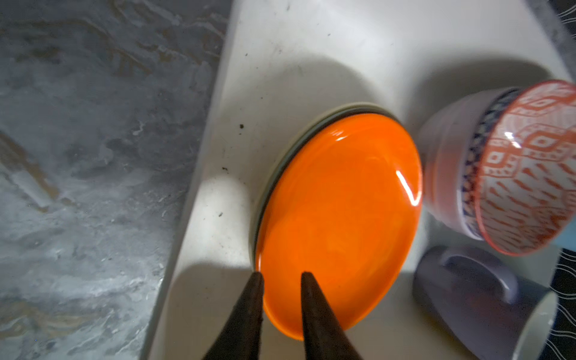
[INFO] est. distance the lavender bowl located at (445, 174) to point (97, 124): 22.6 centimeters
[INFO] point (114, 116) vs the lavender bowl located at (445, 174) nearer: point (114, 116)
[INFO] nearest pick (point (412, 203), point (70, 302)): point (70, 302)
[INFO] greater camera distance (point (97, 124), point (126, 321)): point (126, 321)
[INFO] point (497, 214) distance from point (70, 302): 32.3 centimeters
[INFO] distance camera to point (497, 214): 18.1 centimeters
